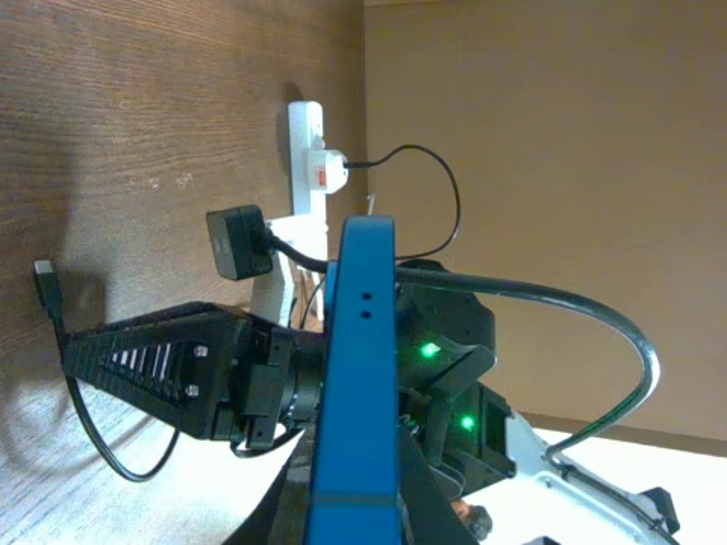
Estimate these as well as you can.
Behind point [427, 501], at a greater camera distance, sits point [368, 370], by 1 inch.
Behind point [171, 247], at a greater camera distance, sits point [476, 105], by 20 inches.
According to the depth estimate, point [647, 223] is 34 inches from the camera.
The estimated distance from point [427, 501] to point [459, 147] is 35 inches.
